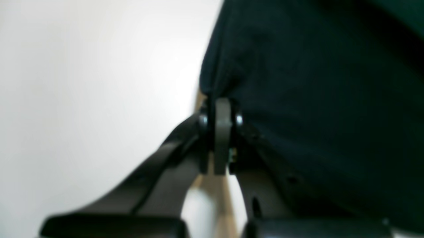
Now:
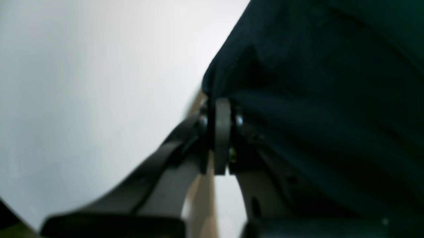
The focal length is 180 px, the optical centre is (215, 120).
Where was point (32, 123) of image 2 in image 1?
out of view
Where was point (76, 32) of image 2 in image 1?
out of view
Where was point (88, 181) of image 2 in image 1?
out of view
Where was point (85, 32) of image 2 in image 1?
out of view
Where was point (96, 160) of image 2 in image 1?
out of view
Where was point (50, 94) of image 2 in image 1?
out of view
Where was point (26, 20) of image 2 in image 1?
out of view
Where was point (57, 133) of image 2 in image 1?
out of view
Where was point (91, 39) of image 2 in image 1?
out of view
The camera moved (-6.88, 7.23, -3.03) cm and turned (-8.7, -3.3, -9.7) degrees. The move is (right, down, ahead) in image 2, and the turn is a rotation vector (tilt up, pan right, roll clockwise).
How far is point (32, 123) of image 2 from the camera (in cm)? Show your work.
Match in image 1: out of view, so can't triangulate
Depth ~ 14.2 cm
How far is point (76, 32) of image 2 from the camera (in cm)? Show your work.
Match in image 1: out of view, so can't triangulate
Depth ~ 15.0 cm
